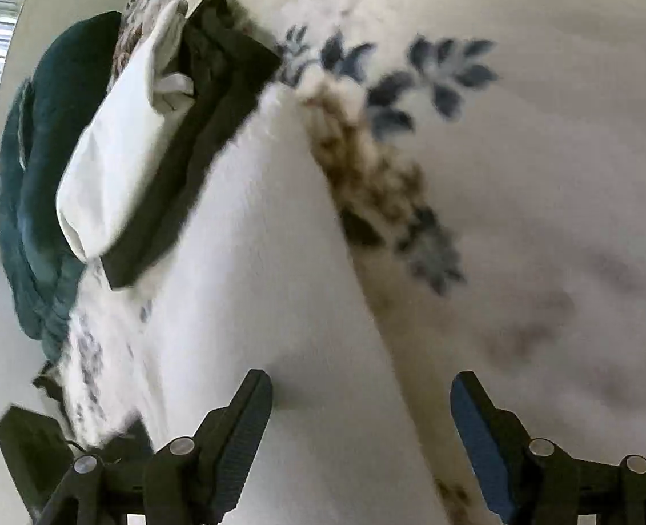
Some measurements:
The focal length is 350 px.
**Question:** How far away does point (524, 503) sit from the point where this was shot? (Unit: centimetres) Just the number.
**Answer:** 5

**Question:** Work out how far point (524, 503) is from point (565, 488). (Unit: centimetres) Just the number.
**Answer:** 1

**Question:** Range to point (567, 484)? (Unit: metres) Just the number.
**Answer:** 0.05

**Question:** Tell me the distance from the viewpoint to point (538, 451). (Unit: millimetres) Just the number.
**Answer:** 59

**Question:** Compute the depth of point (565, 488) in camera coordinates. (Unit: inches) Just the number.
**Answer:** 2

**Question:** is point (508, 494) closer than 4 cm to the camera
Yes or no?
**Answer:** No.

